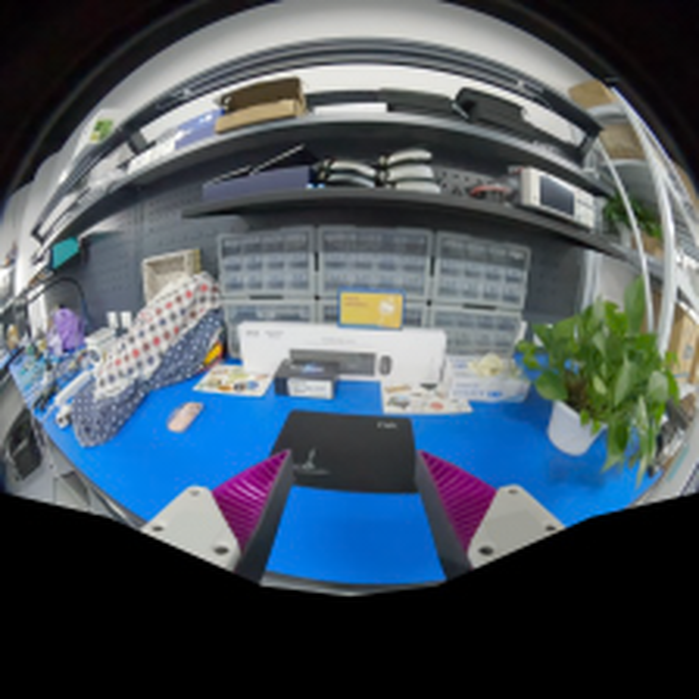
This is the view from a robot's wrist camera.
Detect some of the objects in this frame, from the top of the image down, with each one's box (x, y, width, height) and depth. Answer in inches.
1. clear plastic drawer cabinet: [318, 225, 116, 75]; 25.8 in
2. clear plastic drawer cabinet: [218, 228, 97, 72]; 26.8 in
3. clear plastic drawer cabinet: [434, 231, 96, 78]; 25.1 in
4. checkered cloth: [94, 271, 128, 128]; 26.5 in
5. yellow box: [340, 290, 66, 41]; 25.1 in
6. clear plastic drawer cabinet: [222, 300, 93, 59]; 29.1 in
7. clear plastic drawer cabinet: [315, 300, 113, 28]; 27.5 in
8. clear plastic drawer cabinet: [428, 306, 93, 53]; 27.7 in
9. small black box: [275, 359, 65, 40]; 24.5 in
10. black mouse pad: [271, 412, 147, 81]; 18.4 in

